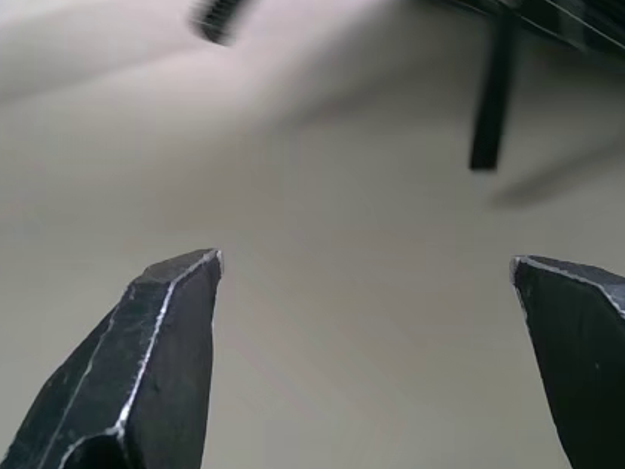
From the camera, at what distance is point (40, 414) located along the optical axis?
2.44 inches

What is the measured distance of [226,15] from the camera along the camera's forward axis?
212 mm

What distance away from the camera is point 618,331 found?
7.0cm

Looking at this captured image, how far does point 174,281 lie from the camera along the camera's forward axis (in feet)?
0.26

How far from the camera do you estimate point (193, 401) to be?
3.13 inches

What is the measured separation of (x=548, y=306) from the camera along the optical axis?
0.09m

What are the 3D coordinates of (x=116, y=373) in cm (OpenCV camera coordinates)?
(-2.1, 1.5, 6.5)

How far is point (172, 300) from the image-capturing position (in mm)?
76

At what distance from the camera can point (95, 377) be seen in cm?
6.5

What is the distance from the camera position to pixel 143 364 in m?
0.07
